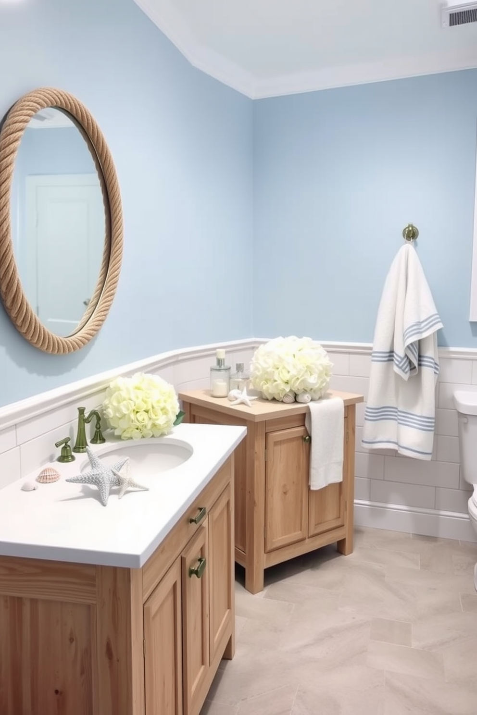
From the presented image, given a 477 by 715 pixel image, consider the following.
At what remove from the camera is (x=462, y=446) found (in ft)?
8.46

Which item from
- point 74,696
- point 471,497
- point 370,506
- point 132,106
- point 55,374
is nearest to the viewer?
point 74,696

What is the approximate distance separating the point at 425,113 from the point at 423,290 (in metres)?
0.87

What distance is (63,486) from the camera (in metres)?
1.35

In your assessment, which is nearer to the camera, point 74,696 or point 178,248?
point 74,696

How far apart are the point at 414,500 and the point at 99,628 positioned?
7.12 ft

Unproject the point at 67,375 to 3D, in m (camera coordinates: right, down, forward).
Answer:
(-0.51, 0.05, 1.66)

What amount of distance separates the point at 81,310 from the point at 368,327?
1652 millimetres

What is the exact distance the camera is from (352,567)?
2.53 metres

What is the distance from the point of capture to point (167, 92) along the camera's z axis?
7.41ft

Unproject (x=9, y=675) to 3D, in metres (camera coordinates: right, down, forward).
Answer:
(-0.47, 0.65, 1.14)

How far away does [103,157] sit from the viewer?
1.78m

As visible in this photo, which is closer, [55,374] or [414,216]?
[55,374]

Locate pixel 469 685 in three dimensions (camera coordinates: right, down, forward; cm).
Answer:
(74, 105, 178)

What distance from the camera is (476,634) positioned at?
2.04m

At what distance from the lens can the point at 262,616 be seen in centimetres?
215

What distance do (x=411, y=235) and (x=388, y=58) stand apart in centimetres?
85

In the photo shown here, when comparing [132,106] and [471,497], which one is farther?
[471,497]

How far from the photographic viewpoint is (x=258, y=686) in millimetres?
1773

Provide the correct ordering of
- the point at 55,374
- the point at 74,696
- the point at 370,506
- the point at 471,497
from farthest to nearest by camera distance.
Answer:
the point at 370,506, the point at 471,497, the point at 55,374, the point at 74,696

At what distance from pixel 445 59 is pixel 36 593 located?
2.76 meters

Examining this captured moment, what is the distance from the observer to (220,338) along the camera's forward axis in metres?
2.83

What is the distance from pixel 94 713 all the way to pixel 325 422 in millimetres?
1494
